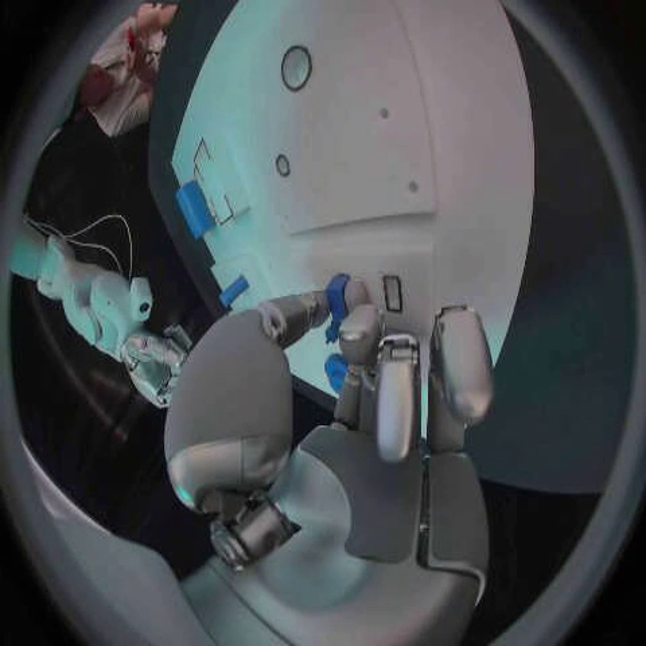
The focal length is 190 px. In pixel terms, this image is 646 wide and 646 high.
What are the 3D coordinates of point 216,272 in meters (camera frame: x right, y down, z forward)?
(-0.187, -0.069, 0.274)

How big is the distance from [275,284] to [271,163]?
0.111 metres

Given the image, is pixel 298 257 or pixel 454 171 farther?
pixel 298 257

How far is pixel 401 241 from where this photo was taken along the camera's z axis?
3.88 inches

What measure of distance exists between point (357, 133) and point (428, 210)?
4.8 centimetres

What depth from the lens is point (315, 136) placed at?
8.4 centimetres

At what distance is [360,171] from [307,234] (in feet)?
0.205

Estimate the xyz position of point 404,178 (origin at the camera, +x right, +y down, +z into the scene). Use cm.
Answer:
(3.9, -5.7, 7.4)

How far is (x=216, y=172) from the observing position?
0.125 meters

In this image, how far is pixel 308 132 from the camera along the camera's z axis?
84mm

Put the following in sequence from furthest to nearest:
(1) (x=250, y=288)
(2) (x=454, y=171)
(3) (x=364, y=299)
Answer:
(1) (x=250, y=288) → (3) (x=364, y=299) → (2) (x=454, y=171)

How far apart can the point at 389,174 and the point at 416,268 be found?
4.5 cm

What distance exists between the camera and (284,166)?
4.14 inches

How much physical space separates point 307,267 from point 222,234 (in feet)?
0.490

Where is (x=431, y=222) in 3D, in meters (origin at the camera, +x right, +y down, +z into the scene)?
(0.057, -0.043, 0.084)

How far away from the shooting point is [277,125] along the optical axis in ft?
0.294

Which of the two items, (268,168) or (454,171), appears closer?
(454,171)

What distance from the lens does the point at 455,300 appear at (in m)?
0.098

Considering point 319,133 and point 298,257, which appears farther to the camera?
point 298,257

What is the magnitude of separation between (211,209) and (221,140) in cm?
8.3

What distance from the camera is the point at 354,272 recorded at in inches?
4.94

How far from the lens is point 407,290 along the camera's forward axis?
0.358 ft

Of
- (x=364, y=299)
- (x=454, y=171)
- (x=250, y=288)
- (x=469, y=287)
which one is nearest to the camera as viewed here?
(x=454, y=171)
